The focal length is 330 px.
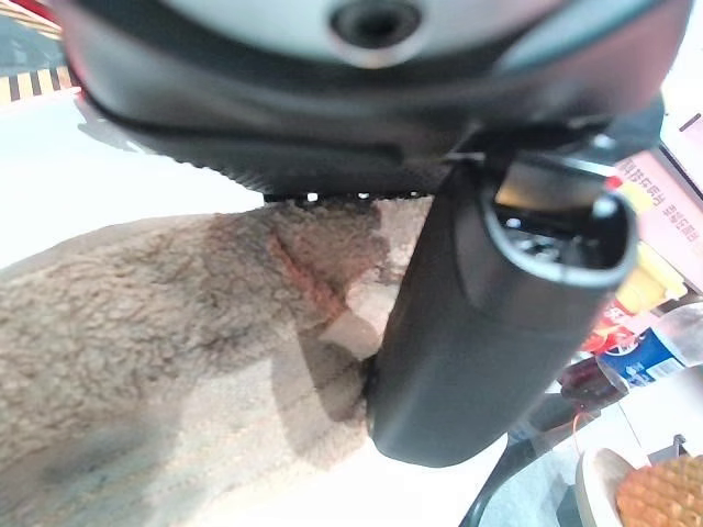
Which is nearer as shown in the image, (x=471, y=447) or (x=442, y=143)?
(x=442, y=143)

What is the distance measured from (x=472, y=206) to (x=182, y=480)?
96mm

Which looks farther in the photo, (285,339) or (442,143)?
(285,339)

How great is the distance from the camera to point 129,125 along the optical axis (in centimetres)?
5.7

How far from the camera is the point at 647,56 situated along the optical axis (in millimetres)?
45

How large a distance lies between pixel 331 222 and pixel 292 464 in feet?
0.22

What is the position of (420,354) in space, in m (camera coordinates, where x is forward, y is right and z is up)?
(0.077, 0.012, -0.018)

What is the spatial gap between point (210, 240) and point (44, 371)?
4.8 cm

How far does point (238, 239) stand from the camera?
84 millimetres

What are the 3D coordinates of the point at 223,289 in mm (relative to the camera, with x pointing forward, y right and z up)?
(84, -37, -3)

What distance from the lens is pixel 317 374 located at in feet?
0.30

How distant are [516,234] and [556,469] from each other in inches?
15.29

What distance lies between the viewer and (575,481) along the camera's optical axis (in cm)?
34.1

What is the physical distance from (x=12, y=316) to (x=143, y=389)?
0.03 metres

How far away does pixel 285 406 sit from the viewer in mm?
91

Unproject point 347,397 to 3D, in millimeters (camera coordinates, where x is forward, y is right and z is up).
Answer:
(95, -6, -34)

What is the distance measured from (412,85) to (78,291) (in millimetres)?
87

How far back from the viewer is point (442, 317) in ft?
0.23

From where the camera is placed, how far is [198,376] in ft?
0.28

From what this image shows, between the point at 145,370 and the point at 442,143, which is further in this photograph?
the point at 145,370

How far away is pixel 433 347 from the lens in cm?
7.5
